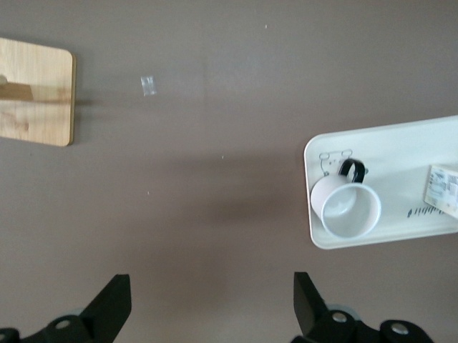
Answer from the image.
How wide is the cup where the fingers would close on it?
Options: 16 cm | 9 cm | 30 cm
9 cm
